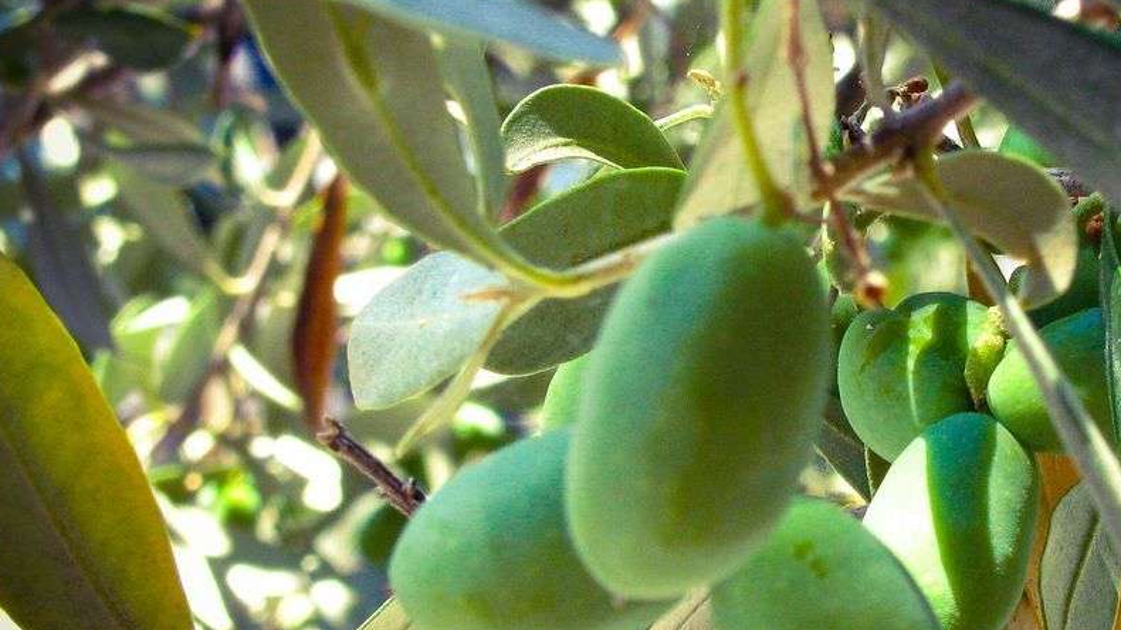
camera-to-olive fruit at (700, 409) distance: 12.4 cm
camera-to-point (725, 190) distance: 14.3 cm
camera-to-point (2, 544) distance: 16.8 cm
camera-to-point (1037, 44) distance: 12.9 cm
camera-to-point (869, 625) distance: 13.4 cm
3D distance between point (869, 625) and the olive fruit at (700, 409): 2.0 cm
